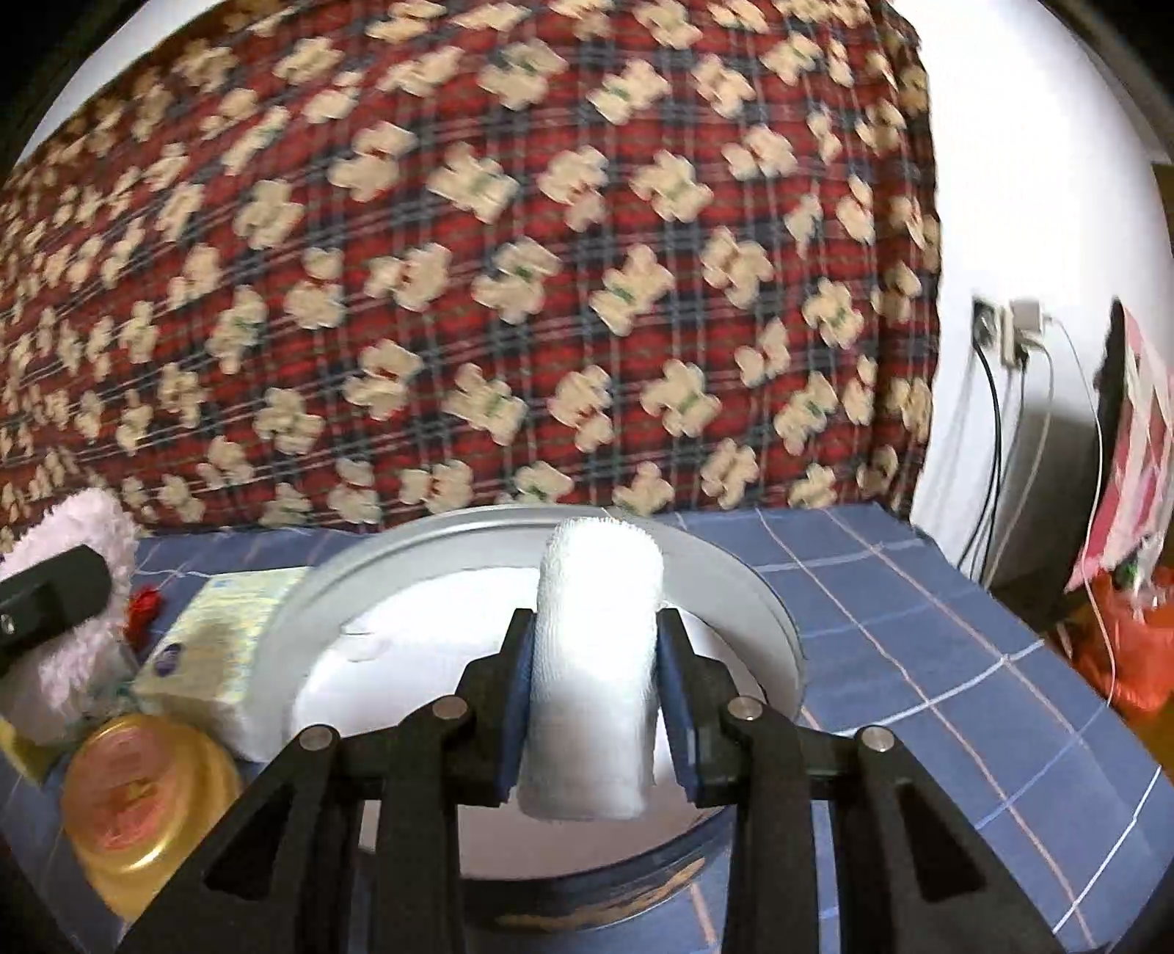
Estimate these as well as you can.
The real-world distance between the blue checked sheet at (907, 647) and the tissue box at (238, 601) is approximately 45 centimeters.
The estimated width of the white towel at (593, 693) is 3 centimeters.
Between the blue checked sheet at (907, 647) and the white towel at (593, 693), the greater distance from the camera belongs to the blue checked sheet.
